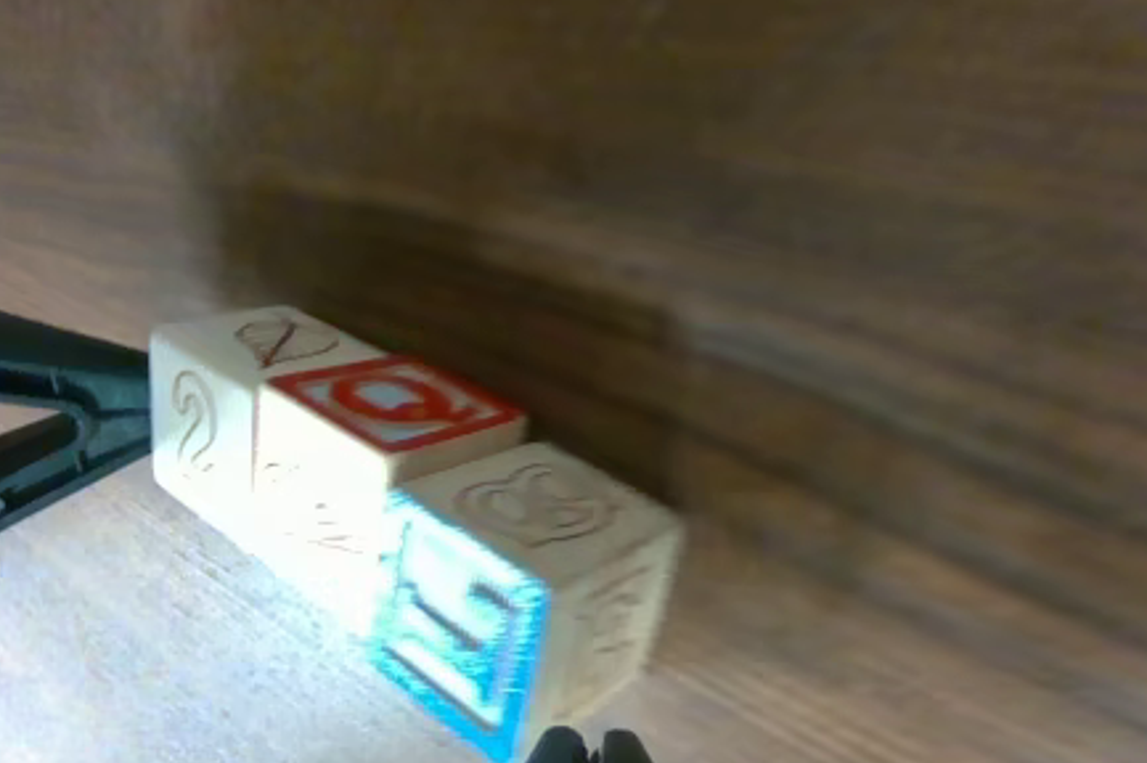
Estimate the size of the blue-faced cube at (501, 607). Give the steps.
Actual size ≈ 4.1 cm
Opposite edges: (438, 717), (584, 465)
Apparent size = √((584 - 438)² + (717 - 465)²) = 291 px
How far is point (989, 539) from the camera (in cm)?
9.9
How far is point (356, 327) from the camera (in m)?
0.159
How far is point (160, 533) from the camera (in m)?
0.225
